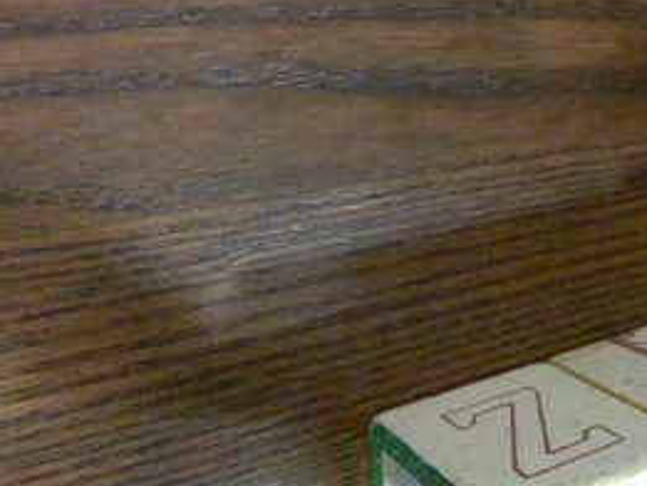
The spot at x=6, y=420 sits 9.0 cm from the camera.
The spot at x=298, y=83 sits 9.6 cm from the camera.
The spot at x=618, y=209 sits 12.2 cm from the camera.
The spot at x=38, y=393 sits 9.1 cm from the camera.
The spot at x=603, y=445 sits 9.4 cm from the camera.
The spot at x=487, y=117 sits 10.8 cm from the camera.
